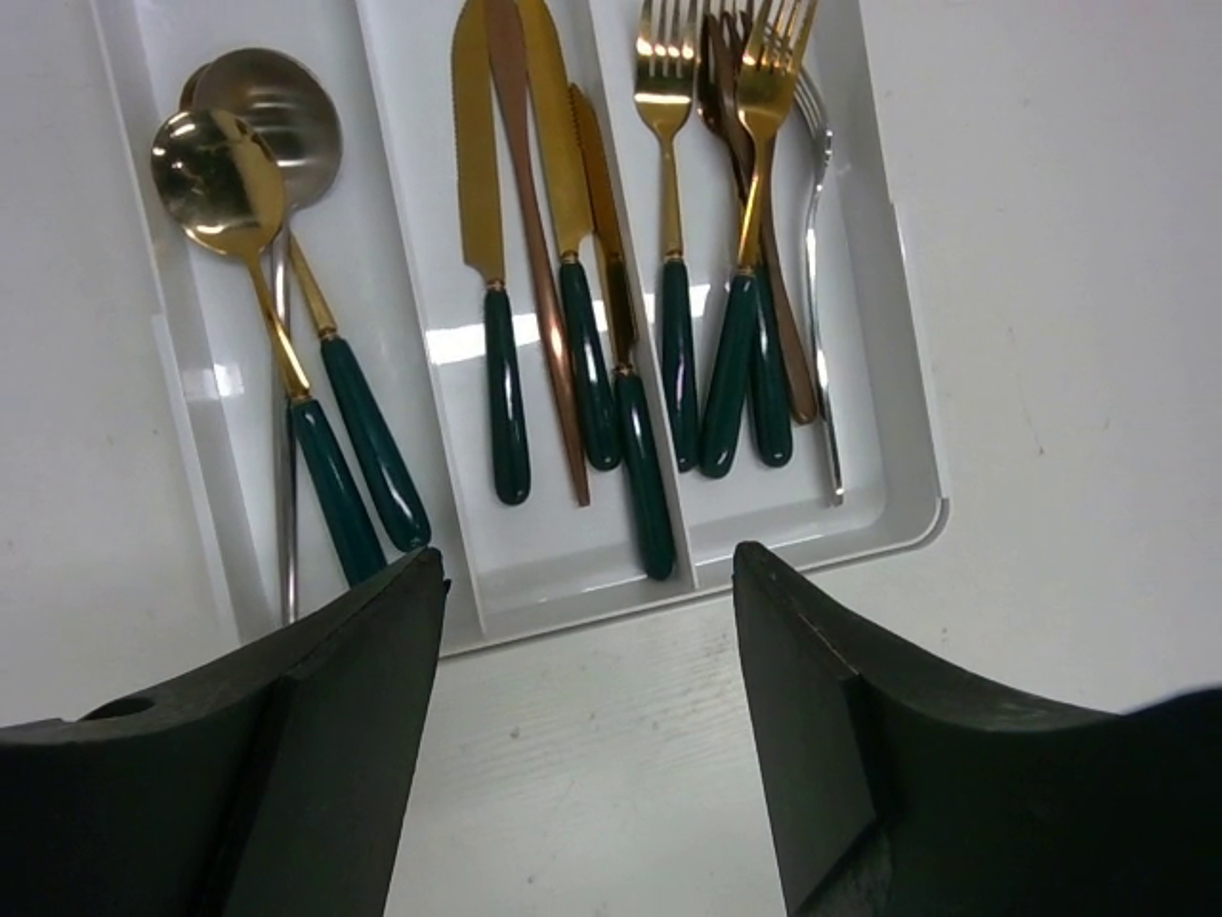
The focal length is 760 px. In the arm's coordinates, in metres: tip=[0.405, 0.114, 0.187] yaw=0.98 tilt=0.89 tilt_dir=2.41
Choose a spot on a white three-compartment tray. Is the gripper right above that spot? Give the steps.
White three-compartment tray: at (541, 564)
Going straight down, the gripper lands at: (534, 515)
Offset right in the image ~ 0.002 m
Offset up in the image ~ -0.019 m
Image right, in the arm's axes = (cos(yaw), sin(yaw)) = (cos(0.98), sin(0.98)) = (0.557, 0.830)
Image up, in the arm's axes = (-sin(yaw), cos(yaw)) = (-0.830, 0.557)
Move = offset right * image right + offset up * image up = 0.002 * (0.557, 0.830) + (-0.019) * (-0.830, 0.557) = (0.017, -0.009) m
Target = tip + move = (0.405, 0.114) + (0.017, -0.009) = (0.422, 0.105) m
Length of the move = sqrt(0.017**2 + (-0.009)**2) = 0.019 m
Lined up (within 0.02 m)? 0.019 < 0.02, so yes
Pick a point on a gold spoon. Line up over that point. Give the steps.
Gold spoon: at (218, 180)
Going straight down, the gripper lands at: (534, 515)
Offset right in the image ~ -0.106 m
Offset up in the image ~ 0.115 m
Image right, in the arm's axes = (cos(yaw), sin(yaw)) = (cos(0.98), sin(0.98)) = (0.557, 0.830)
Image up, in the arm's axes = (-sin(yaw), cos(yaw)) = (-0.830, 0.557)
Move = offset right * image right + offset up * image up = -0.106 * (0.557, 0.830) + 0.115 * (-0.830, 0.557) = (-0.154, -0.024) m
Target = tip + move = (0.405, 0.114) + (-0.154, -0.024) = (0.251, 0.090) m
Length of the move = sqrt((-0.154)**2 + (-0.024)**2) = 0.156 m
Lined up already (within 0.02 m)? 0.156 >= 0.02, so no
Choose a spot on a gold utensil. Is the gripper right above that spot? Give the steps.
Gold utensil: at (655, 539)
Going straight down, the gripper lands at: (534, 515)
Offset right in the image ~ 0.046 m
Offset up in the image ~ -0.010 m
Image right, in the arm's axes = (cos(yaw), sin(yaw)) = (cos(0.98), sin(0.98)) = (0.557, 0.830)
Image up, in the arm's axes = (-sin(yaw), cos(yaw)) = (-0.830, 0.557)
Move = offset right * image right + offset up * image up = 0.046 * (0.557, 0.830) + (-0.010) * (-0.830, 0.557) = (0.034, 0.033) m
Target = tip + move = (0.405, 0.114) + (0.034, 0.033) = (0.439, 0.147) m
Length of the move = sqrt(0.034**2 + 0.033**2) = 0.047 m
Lined up (within 0.02 m)? 0.047 >= 0.02, so no
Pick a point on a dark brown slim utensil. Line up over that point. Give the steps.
Dark brown slim utensil: at (506, 39)
Going straight down, the gripper lands at: (534, 515)
Offset right in the image ~ -0.010 m
Offset up in the image ~ 0.182 m
Image right, in the arm's axes = (cos(yaw), sin(yaw)) = (cos(0.98), sin(0.98)) = (0.557, 0.830)
Image up, in the arm's axes = (-sin(yaw), cos(yaw)) = (-0.830, 0.557)
Move = offset right * image right + offset up * image up = -0.010 * (0.557, 0.830) + 0.182 * (-0.830, 0.557) = (-0.157, 0.093) m
Target = tip + move = (0.405, 0.114) + (-0.157, 0.093) = (0.248, 0.207) m
Length of the move = sqrt((-0.157)**2 + 0.093**2) = 0.182 m
Lined up already (within 0.02 m)? 0.182 >= 0.02, so no
